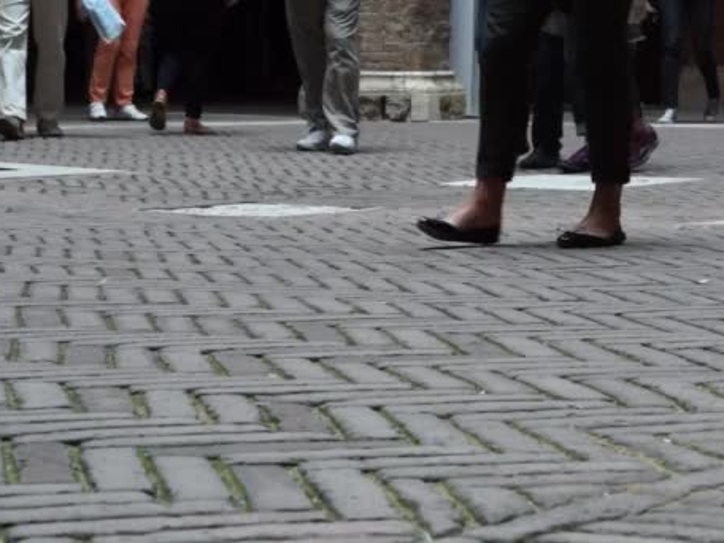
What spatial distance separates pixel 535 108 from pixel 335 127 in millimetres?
1687

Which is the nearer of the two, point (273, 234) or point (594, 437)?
point (594, 437)

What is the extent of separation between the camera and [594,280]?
19.1 feet

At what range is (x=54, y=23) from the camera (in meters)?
13.1

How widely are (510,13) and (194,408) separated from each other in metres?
2.94

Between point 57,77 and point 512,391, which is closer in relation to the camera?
point 512,391

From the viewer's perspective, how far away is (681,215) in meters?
8.12

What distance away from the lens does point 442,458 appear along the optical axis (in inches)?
135

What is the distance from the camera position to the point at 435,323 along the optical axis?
4.97 metres

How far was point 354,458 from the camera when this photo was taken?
3422 millimetres

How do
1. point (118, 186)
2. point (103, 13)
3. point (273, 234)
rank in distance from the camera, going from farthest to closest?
1. point (103, 13)
2. point (118, 186)
3. point (273, 234)

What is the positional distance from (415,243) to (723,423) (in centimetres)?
319

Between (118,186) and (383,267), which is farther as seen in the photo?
(118,186)

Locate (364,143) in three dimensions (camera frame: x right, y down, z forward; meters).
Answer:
(0.01, -0.76, 13.27)

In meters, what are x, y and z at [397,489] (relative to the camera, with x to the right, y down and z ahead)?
(0.05, 0.31, 3.20)

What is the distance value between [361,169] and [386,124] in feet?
19.8

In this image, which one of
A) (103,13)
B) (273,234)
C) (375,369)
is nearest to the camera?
(375,369)

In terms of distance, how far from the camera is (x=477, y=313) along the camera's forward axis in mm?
5132

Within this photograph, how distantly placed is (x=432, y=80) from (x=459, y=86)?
1.24 feet

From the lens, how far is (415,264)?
623 centimetres

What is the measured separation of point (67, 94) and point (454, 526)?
21.2 m

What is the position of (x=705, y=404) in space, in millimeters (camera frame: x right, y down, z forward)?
(608, 234, 3945)

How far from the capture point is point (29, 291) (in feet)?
18.2
